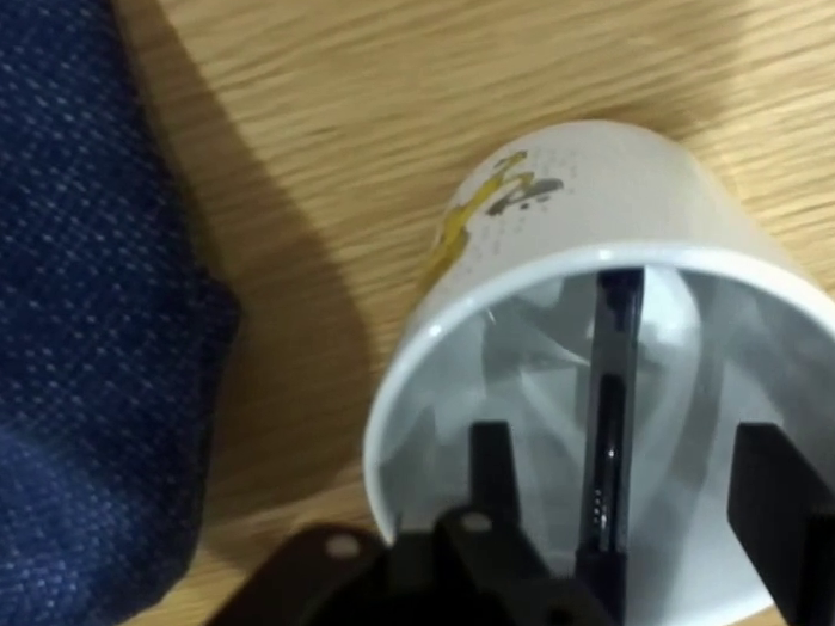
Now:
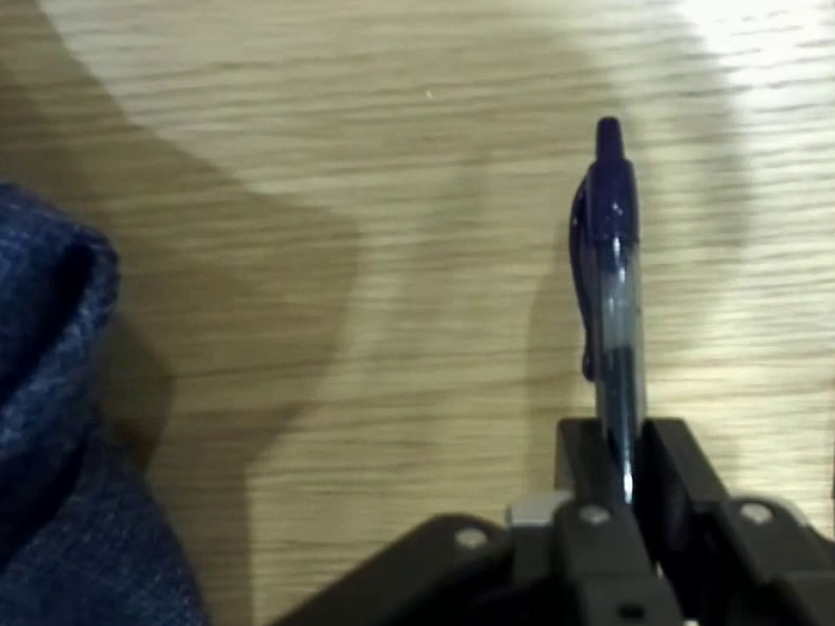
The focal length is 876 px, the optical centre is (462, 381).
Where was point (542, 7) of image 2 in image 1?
out of view
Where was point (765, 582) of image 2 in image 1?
on the gripper
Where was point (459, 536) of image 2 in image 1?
on the gripper
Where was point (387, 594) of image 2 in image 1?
on the gripper
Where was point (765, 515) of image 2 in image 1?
on the gripper
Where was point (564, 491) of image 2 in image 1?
on the gripper
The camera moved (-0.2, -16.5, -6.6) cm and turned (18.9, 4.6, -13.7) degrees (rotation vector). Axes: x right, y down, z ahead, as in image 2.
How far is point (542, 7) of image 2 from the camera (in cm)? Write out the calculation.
In image 1: out of view, so can't triangulate
Depth: about 20.1 cm
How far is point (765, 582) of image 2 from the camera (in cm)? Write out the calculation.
In image 1: it moves with the camera, so can't triangulate
Depth: about 10.8 cm
